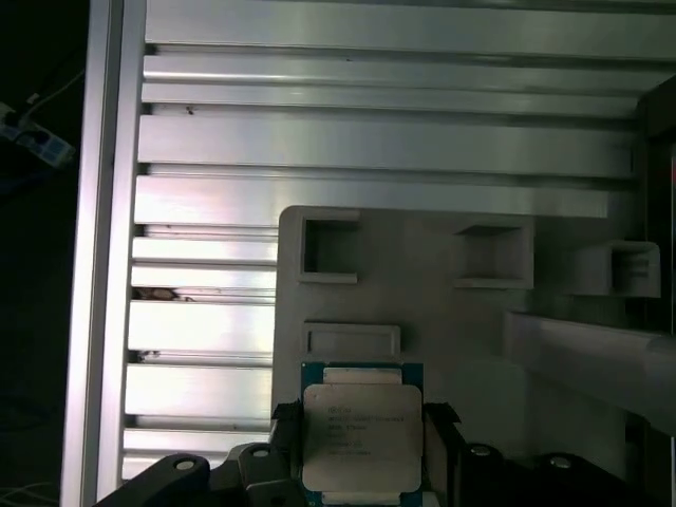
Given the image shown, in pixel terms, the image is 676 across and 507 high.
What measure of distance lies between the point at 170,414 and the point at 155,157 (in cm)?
16.4

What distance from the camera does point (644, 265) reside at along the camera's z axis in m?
0.226

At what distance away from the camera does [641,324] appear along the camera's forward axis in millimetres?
256

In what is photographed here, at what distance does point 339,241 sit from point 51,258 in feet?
3.620

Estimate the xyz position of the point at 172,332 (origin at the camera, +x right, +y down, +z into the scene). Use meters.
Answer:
(-0.104, 0.046, 0.263)

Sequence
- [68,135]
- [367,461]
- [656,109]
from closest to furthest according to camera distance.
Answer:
[367,461] → [656,109] → [68,135]

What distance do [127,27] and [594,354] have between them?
12.79 inches

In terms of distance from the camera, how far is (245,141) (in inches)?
10.60

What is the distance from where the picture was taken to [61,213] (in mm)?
1080

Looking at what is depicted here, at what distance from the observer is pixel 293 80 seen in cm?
27.2

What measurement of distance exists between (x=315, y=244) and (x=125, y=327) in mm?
132

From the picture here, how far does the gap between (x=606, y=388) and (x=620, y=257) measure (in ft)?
0.349

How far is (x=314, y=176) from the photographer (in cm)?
26.9

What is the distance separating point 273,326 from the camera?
0.263 metres

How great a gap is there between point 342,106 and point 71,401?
254mm

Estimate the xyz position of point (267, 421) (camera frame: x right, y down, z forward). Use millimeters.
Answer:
(-44, 102, 261)

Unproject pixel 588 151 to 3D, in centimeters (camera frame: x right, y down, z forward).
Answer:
(16.4, -7.0, 27.0)

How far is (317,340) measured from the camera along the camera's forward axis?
0.247 meters

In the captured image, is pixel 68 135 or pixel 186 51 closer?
pixel 186 51

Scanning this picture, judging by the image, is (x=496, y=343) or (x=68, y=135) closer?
(x=496, y=343)

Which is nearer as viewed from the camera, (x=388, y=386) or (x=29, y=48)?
(x=388, y=386)

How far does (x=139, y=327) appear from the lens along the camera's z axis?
0.862ft

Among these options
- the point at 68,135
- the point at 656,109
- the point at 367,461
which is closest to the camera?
the point at 367,461
